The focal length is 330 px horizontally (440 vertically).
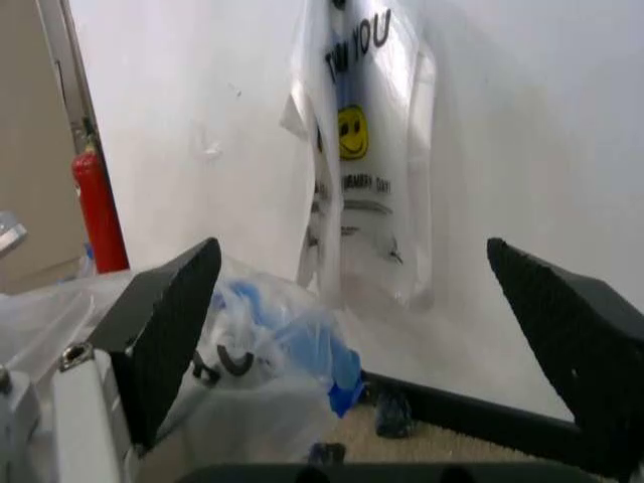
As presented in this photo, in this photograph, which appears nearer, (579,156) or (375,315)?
(579,156)

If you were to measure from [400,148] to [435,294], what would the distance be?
201 millimetres

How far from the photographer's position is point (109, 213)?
0.982 m

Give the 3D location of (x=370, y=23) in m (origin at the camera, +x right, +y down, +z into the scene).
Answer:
(0.065, -0.198, 0.390)

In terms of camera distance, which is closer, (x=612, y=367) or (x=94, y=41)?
(x=612, y=367)

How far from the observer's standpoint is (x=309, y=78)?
15.92 inches

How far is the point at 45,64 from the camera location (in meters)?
1.869

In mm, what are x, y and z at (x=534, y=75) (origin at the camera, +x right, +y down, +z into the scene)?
(257, -148, 379)

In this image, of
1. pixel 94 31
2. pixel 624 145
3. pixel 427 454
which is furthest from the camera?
pixel 94 31

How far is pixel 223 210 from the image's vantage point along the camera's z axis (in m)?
0.708

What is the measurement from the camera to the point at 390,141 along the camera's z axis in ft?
1.269

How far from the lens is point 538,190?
15.78 inches

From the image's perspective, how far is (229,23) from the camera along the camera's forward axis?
593mm

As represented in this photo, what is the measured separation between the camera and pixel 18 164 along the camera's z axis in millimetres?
1825

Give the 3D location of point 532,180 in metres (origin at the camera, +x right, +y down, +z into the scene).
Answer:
(0.270, -0.059, 0.403)

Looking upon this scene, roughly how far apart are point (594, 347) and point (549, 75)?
39.1 centimetres

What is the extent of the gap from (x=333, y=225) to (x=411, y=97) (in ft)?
0.511

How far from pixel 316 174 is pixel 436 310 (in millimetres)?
242

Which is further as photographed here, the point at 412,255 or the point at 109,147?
the point at 109,147

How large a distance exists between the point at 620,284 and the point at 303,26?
449mm

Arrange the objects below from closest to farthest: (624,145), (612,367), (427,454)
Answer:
1. (612,367)
2. (624,145)
3. (427,454)

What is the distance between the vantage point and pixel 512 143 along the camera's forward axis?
1.328 ft

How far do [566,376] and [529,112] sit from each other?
383mm
